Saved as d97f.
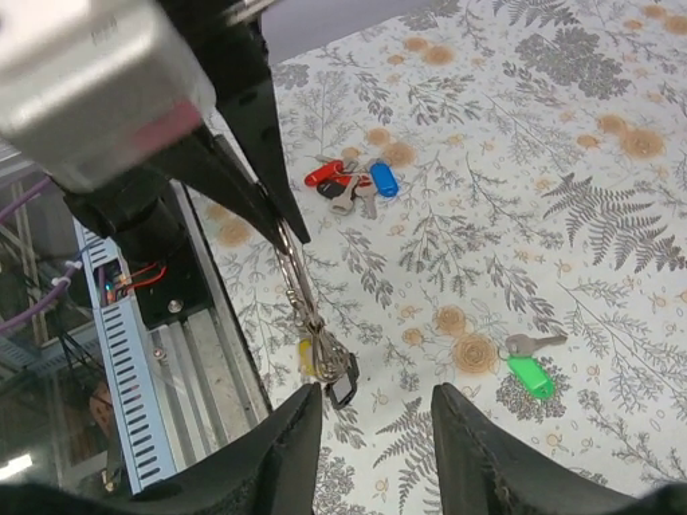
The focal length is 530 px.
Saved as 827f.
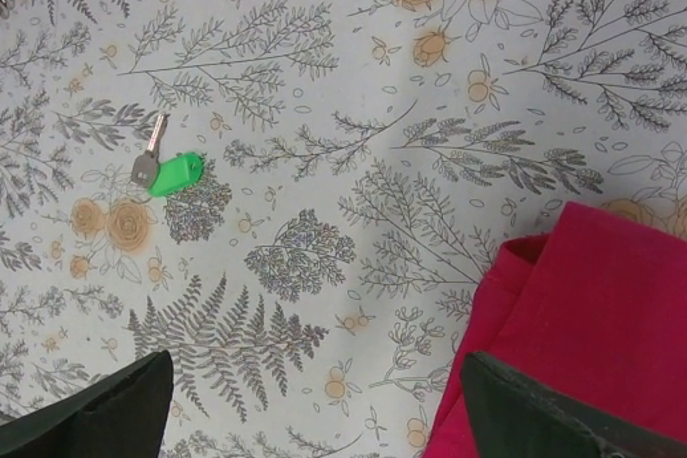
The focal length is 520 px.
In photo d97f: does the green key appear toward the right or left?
right
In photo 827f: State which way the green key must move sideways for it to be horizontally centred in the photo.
right
